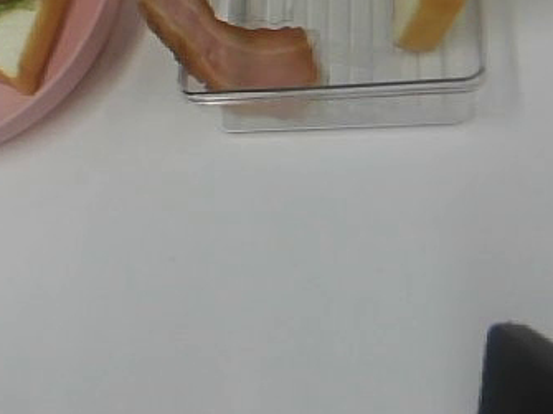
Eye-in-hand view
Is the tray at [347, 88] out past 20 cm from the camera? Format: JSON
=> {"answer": true}
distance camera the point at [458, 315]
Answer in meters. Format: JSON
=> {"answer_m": 0.358}
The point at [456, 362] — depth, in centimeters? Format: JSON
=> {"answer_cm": 35.2}
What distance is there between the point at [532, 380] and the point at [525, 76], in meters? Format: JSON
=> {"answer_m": 0.310}
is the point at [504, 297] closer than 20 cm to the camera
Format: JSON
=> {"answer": false}
